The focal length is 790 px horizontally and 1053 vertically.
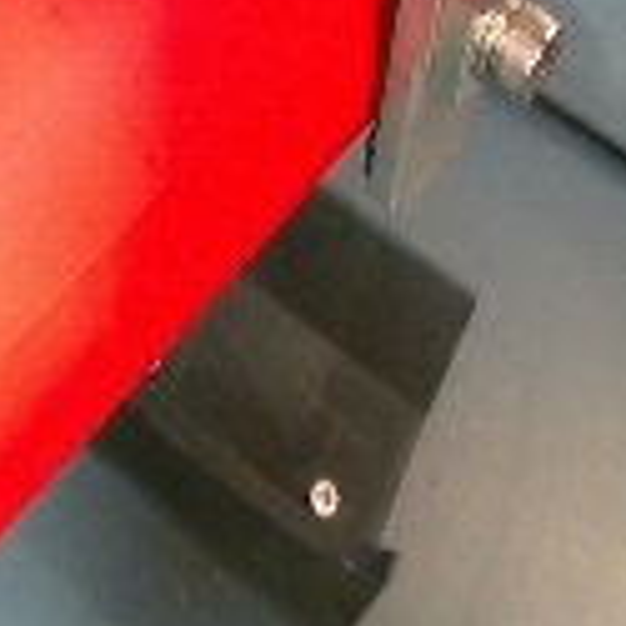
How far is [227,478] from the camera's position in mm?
234

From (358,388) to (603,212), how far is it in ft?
0.477

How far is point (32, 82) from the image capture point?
0.343 feet

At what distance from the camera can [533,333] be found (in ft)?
1.123

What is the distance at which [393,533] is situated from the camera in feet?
0.978

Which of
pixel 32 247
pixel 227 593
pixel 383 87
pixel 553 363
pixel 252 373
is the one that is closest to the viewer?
pixel 32 247

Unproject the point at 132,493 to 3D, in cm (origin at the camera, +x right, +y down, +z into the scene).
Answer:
(-6.5, 4.8, 28.4)

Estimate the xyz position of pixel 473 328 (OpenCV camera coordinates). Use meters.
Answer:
(0.067, 0.004, 0.338)

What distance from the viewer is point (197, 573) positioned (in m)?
0.279

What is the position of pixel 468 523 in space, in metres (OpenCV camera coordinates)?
(0.057, 0.058, 0.305)

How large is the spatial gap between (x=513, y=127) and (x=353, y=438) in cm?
15.5

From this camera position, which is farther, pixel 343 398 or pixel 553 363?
pixel 553 363

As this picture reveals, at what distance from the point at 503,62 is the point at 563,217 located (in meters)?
0.265

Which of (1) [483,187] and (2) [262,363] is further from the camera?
(1) [483,187]

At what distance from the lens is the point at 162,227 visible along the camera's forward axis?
11.3cm

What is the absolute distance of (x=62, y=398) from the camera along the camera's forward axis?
0.110m

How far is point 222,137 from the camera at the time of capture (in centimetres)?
11.6

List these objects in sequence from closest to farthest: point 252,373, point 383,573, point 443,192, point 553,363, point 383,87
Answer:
point 383,87, point 383,573, point 252,373, point 553,363, point 443,192

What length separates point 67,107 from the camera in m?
0.105

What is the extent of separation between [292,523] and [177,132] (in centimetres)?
13.5

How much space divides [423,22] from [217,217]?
0.125ft

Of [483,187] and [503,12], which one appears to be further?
[483,187]

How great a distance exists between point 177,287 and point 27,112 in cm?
3.0
